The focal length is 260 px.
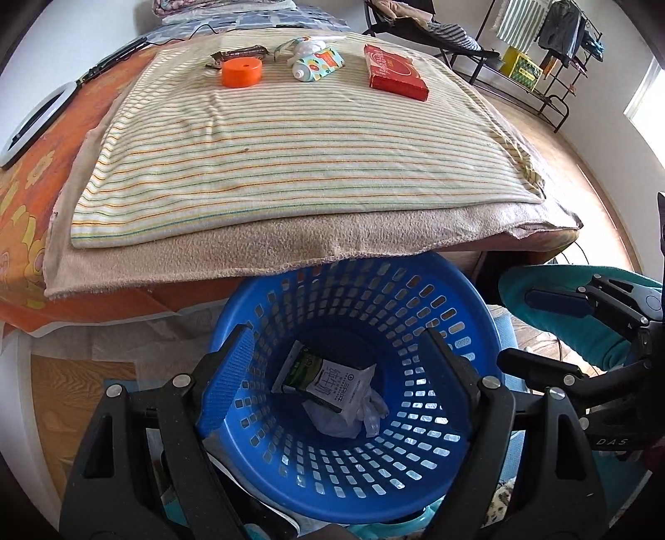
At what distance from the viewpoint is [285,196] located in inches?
6.04

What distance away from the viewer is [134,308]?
8.73 inches

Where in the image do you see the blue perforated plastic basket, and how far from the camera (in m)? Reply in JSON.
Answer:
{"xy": [353, 478], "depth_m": 0.184}

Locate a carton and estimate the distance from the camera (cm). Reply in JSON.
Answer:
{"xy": [319, 376], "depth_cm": 34.8}

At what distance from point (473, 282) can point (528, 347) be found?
232mm

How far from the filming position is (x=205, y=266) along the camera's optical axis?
0.13 m

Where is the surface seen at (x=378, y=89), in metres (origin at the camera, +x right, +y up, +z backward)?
(0.054, 0.212, -0.259)

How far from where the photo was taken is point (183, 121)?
17.2 centimetres

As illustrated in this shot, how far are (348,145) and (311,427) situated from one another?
1.183 feet

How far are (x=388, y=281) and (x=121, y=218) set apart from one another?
10.02 inches

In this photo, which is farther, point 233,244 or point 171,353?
point 171,353

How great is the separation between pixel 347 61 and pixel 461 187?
0.26 m

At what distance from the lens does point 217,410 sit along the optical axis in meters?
0.07

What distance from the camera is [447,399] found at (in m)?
0.08

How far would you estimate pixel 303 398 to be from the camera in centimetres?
33.5

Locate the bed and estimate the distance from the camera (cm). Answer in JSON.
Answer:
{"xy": [290, 136], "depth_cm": 18.4}

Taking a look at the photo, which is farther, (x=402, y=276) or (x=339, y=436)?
(x=339, y=436)

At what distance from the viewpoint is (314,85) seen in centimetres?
23.3

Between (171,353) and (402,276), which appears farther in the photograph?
(171,353)

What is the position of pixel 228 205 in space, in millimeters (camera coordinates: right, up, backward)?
(-61, 33, -137)
